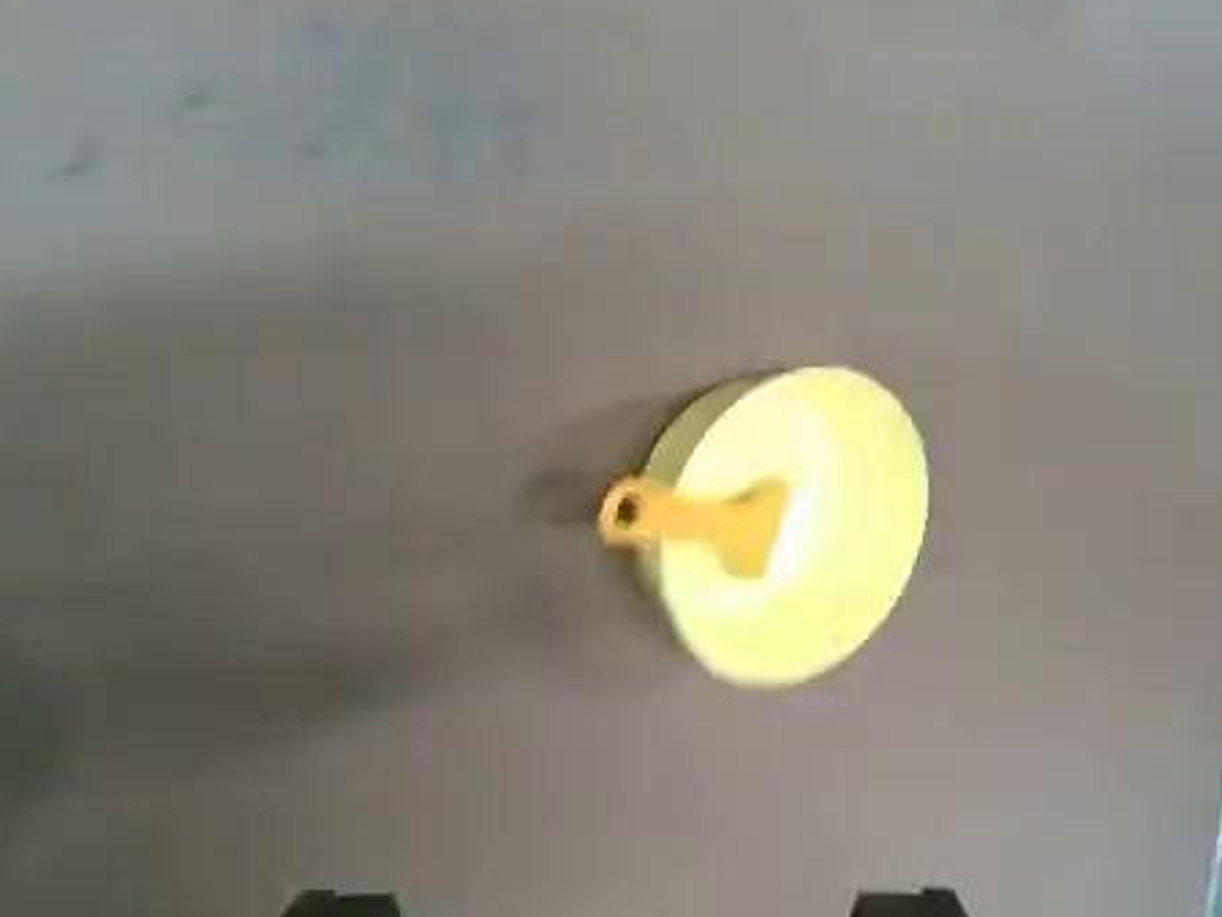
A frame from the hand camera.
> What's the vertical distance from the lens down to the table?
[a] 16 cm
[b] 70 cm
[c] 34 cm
c
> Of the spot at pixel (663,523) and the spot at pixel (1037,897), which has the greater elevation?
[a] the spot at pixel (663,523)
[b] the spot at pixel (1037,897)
a
